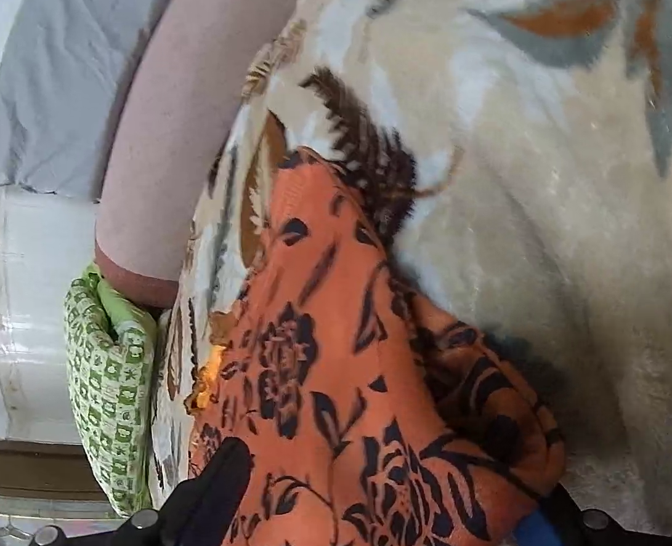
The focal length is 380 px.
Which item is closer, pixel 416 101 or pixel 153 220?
pixel 416 101

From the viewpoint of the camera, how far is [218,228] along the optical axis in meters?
0.453

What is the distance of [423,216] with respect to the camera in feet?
0.513

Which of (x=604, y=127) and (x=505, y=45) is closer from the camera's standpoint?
(x=604, y=127)

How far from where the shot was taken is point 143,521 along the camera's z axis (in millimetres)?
66

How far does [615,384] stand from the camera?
80 mm

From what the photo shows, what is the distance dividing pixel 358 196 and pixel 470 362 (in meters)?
0.121

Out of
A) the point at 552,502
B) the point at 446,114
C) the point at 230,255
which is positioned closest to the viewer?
the point at 552,502

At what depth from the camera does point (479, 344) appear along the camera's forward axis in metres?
0.110

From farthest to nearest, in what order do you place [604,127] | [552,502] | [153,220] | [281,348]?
[153,220] → [281,348] → [604,127] → [552,502]

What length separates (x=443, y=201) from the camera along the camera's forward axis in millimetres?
147

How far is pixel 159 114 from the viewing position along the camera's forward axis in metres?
0.549

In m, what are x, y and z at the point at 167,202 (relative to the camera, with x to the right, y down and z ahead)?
(-0.294, -0.132, 0.609)

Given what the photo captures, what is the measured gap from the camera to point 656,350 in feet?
0.242

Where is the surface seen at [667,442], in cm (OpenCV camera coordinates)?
(8.7, 4.0, 6.3)

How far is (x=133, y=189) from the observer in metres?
0.599

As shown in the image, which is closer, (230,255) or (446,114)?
(446,114)

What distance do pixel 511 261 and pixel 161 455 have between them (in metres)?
0.690

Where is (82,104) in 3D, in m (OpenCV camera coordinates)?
(-0.495, -0.352, 0.568)

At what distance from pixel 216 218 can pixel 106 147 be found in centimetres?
39.6

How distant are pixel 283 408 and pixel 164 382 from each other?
0.523m

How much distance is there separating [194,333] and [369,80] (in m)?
0.391

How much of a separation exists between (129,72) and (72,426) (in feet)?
4.090
